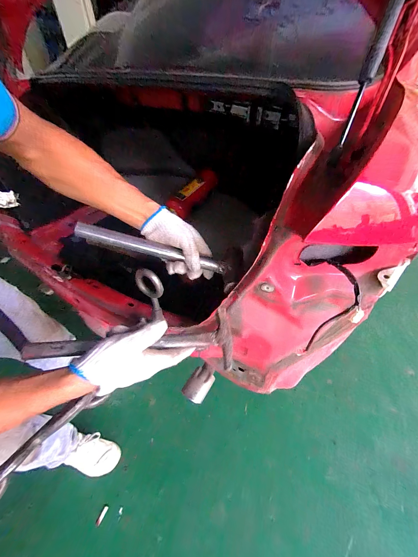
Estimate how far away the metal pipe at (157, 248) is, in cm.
41.2
